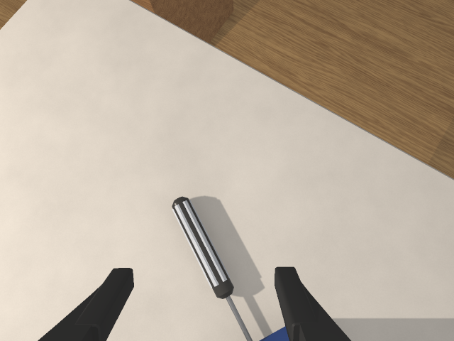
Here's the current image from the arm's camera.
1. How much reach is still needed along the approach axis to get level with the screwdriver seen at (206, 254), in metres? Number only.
0.081
